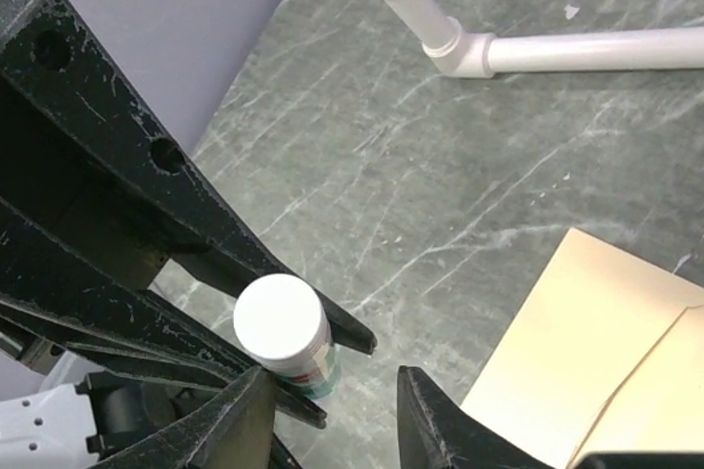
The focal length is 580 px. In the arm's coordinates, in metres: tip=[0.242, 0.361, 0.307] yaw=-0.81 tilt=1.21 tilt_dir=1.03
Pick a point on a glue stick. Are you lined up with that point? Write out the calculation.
Glue stick: at (283, 332)
Spot straight below the gripper: (336, 376)
Gap right in the picture: about 0.008 m (as if seen from straight overhead; perspective puts the point's pixel left of the landing spot)
Gap up in the picture: about 0.007 m
Picture right, in the arm's axes = (cos(yaw), sin(yaw)) = (cos(-0.81), sin(-0.81)) = (0.689, -0.724)
Picture up, in the arm's axes = (-sin(yaw), cos(yaw)) = (0.724, 0.689)
Move = gap right * picture right + gap up * picture up = 0.008 * (0.689, -0.724) + 0.007 * (0.724, 0.689) = (0.011, -0.001) m
Goal = tip + move = (0.242, 0.361) + (0.011, -0.001) = (0.253, 0.360) m
Length of the move = sqrt(0.011^2 + (-0.001)^2) = 0.011 m
Lined up (within 0.02 m)? 0.011 < 0.02, so yes
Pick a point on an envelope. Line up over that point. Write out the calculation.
Envelope: at (607, 376)
Spot straight below the gripper: (336, 376)
Gap right in the picture: about 0.007 m
Gap up in the picture: about 0.031 m
Picture right, in the arm's axes = (cos(yaw), sin(yaw)) = (cos(-0.81), sin(-0.81)) = (0.689, -0.724)
Picture up, in the arm's axes = (-sin(yaw), cos(yaw)) = (0.724, 0.689)
Move = gap right * picture right + gap up * picture up = 0.007 * (0.689, -0.724) + 0.031 * (0.724, 0.689) = (0.027, 0.016) m
Goal = tip + move = (0.242, 0.361) + (0.027, 0.016) = (0.269, 0.377) m
Length of the move = sqrt(0.027^2 + 0.016^2) = 0.031 m
Lined up before moving (within 0.02 m)? 0.031 >= 0.02, so no
